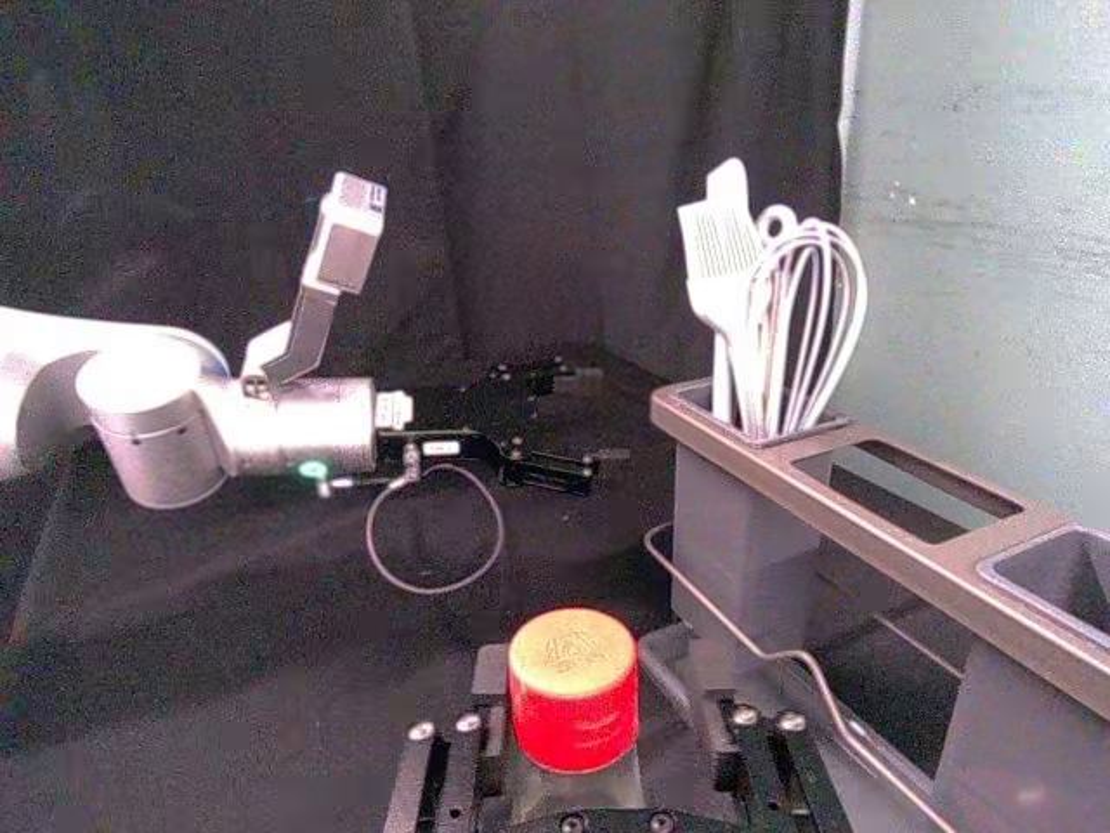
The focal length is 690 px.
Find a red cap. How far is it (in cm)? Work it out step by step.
Position in the image: (573, 658)
Edges: (573, 609), (573, 773)
Size in pixels = 773 − 609 = 164 px
Real size ≈ 3.5 cm
Distance from the camera = focal length × real size ÷ size in pixels = 690 × 3.5 ÷ 164 = 14.7 cm
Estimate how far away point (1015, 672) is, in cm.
18.6
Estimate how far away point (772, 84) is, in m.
0.804
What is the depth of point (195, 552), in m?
0.489
